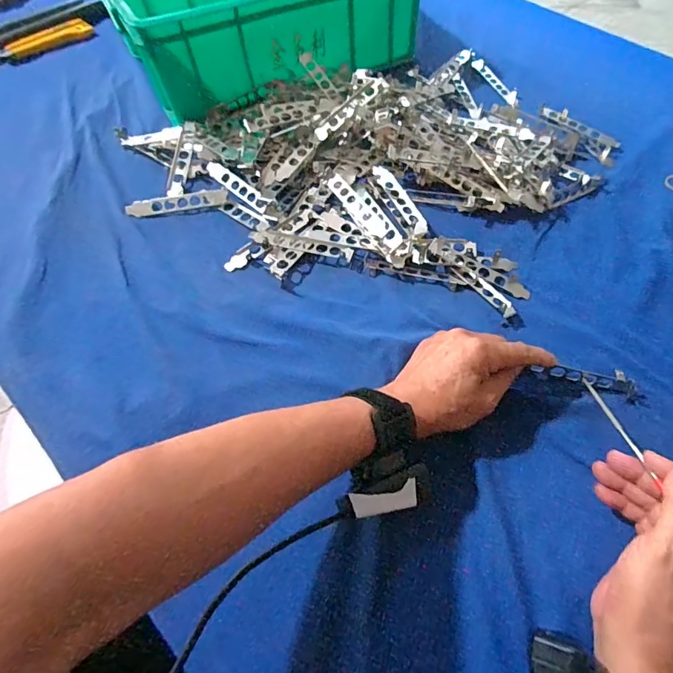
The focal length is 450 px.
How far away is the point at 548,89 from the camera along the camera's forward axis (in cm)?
64.2

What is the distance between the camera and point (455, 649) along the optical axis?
0.329 m

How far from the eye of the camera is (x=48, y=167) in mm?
618

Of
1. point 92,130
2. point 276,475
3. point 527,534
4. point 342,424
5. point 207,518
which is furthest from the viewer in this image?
point 92,130

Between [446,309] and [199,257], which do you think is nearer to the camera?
[446,309]

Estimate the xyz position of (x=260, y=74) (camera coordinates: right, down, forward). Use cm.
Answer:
(-10.4, -36.8, 61.7)

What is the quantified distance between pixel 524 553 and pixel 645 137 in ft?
1.882

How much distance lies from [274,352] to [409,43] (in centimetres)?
55.6

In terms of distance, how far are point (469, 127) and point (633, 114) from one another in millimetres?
261

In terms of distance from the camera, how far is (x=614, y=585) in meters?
0.280

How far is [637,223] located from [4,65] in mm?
960

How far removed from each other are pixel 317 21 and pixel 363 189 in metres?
0.266

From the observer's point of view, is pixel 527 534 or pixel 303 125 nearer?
pixel 527 534

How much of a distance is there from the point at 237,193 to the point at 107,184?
0.175 meters

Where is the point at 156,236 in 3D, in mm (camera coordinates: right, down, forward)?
(-207, -121, 550)

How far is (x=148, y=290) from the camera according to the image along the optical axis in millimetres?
506

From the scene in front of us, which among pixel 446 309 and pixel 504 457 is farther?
pixel 446 309

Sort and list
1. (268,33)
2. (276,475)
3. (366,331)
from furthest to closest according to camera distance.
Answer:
(268,33) → (366,331) → (276,475)

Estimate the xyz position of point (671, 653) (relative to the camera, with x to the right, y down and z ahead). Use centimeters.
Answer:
(19.2, 18.0, 24.9)

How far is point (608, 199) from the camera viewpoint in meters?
0.518

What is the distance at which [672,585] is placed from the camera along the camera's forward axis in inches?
9.93

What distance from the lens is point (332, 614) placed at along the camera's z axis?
35.0 centimetres

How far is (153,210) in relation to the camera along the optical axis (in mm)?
564
